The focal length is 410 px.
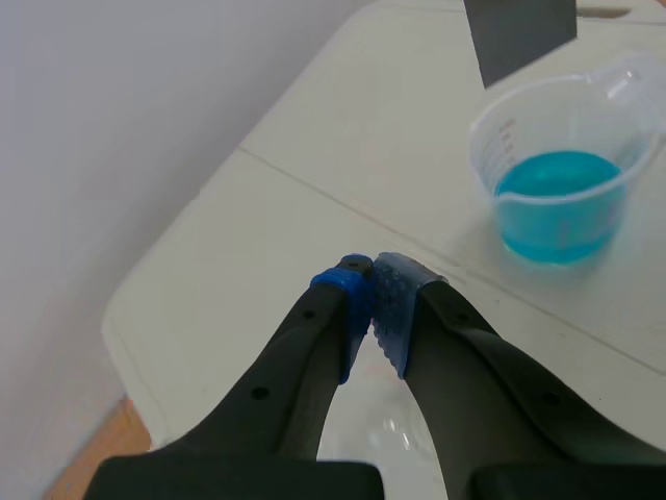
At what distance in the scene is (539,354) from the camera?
0.825ft

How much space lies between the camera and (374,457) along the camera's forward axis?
0.875ft

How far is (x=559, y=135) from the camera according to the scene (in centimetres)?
27.2

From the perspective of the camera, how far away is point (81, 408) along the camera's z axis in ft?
2.338

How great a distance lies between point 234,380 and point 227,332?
48 mm

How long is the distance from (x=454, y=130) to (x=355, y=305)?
0.304m

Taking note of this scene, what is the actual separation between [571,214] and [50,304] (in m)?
0.682

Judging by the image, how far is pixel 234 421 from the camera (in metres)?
0.064

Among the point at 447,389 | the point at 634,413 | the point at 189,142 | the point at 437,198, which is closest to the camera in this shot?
the point at 447,389

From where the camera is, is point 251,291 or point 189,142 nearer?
point 251,291

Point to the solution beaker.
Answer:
[557, 177]

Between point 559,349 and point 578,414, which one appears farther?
point 559,349

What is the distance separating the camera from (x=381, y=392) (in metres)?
0.285

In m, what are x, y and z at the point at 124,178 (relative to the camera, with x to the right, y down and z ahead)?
(-0.312, -0.116, 0.600)

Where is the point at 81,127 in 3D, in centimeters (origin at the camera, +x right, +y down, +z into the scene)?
(-33.8, -17.3, 53.8)

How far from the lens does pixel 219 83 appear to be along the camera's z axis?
63.2cm

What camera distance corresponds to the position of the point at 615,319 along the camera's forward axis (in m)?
0.242

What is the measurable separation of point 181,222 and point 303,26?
1.348 ft
